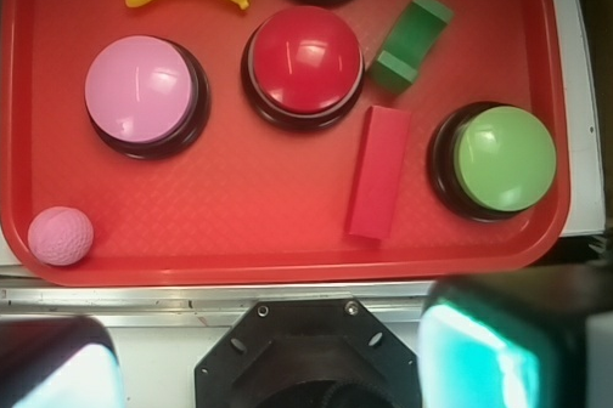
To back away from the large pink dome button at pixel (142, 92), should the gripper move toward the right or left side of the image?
right
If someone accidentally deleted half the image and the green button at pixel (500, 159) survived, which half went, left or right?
left
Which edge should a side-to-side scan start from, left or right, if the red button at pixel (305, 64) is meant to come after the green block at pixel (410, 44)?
right
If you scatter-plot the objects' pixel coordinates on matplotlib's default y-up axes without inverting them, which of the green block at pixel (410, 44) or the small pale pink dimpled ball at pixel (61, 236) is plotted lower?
the green block
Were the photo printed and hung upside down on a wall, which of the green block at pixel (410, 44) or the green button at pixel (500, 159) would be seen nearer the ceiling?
the green button
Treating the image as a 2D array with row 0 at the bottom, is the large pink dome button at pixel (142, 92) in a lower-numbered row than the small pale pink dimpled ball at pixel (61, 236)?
no
